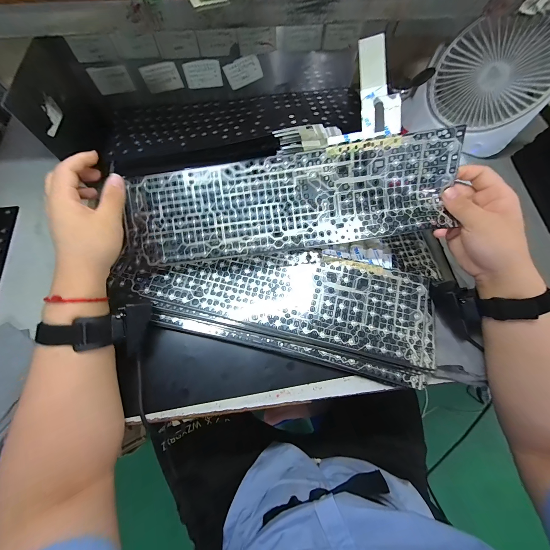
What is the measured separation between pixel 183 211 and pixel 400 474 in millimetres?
639

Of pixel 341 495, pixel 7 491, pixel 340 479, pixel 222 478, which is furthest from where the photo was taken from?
pixel 222 478

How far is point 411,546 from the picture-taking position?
254mm

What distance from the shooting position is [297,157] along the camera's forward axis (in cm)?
30.3

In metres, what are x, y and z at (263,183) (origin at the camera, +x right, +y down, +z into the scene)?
(-0.014, -0.120, 0.314)

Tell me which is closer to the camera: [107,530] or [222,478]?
[107,530]

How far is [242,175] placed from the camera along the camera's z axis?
314 mm

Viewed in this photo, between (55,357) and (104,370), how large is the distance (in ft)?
0.17

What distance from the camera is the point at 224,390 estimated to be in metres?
0.32

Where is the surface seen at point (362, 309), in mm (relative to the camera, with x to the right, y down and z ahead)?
(121, 47, 328)

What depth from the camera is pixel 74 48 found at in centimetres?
36.2

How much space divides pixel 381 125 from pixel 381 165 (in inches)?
1.71

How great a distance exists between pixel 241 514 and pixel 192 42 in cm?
77.9

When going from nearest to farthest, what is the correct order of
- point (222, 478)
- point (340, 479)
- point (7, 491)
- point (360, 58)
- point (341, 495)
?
point (7, 491) → point (360, 58) → point (341, 495) → point (340, 479) → point (222, 478)

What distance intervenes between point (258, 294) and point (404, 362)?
0.21 m

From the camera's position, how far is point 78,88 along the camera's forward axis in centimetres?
39.6

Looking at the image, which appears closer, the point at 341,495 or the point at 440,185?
the point at 440,185

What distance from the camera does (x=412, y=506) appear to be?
41.6 centimetres

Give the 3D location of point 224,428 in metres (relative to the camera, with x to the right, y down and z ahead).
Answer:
(-0.103, 0.313, 0.488)

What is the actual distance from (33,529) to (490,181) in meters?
0.57

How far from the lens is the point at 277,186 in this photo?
1.028 ft

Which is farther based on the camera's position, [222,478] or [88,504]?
[222,478]

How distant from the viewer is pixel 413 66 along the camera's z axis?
0.65m
